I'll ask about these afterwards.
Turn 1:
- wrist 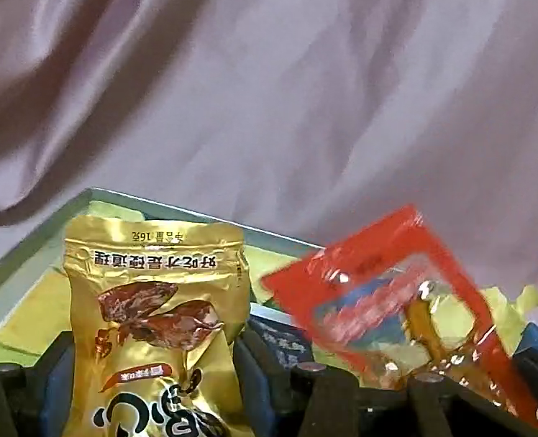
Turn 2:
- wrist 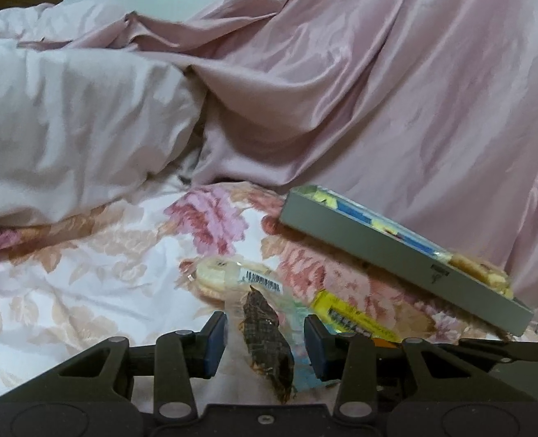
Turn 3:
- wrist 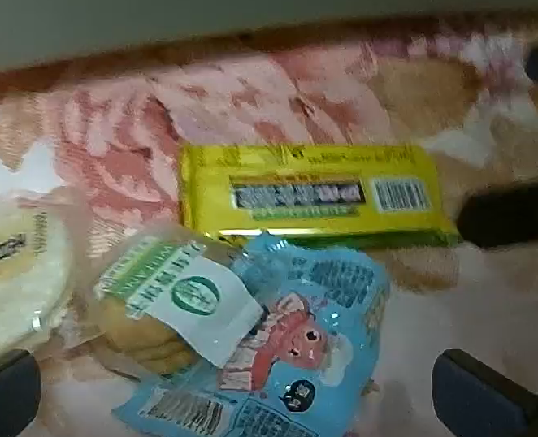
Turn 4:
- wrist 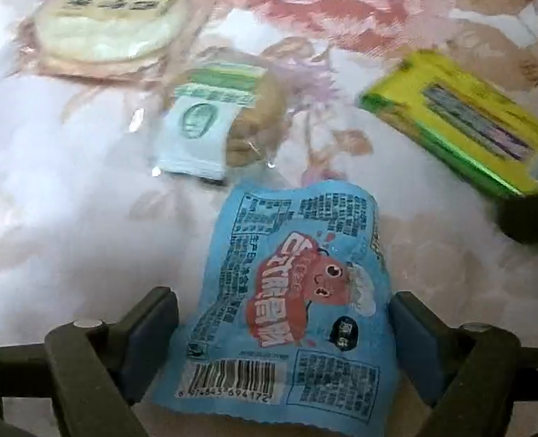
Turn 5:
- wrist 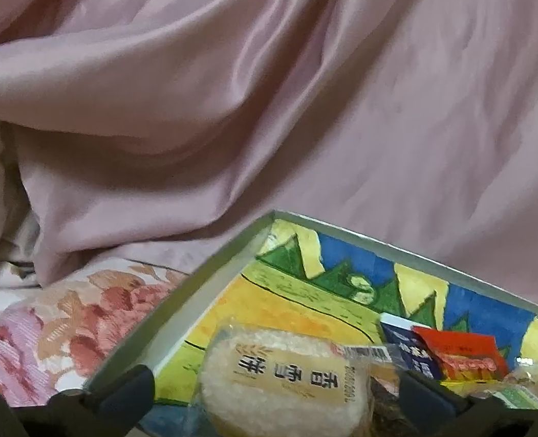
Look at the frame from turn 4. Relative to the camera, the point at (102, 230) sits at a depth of 172 mm.
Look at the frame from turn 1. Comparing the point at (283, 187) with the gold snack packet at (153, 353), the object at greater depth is the point at (283, 187).
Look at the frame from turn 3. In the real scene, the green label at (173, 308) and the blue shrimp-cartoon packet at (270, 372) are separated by 34 mm, point to point.
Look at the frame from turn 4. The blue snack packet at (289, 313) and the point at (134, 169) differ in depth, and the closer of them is the blue snack packet at (289, 313).
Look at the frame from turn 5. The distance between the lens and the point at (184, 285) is 217 mm.
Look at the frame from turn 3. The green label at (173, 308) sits 174 mm from the camera.
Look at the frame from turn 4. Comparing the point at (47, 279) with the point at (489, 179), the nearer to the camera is the point at (47, 279).
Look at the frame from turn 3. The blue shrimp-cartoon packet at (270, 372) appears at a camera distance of 173 mm.
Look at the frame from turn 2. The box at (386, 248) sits 299 mm from the camera.
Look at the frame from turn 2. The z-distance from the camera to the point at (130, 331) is 185 mm.
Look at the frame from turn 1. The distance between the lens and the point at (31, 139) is 370 mm.
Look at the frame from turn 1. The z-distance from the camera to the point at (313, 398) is 92 mm.
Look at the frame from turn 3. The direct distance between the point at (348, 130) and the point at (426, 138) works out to 41 mm.
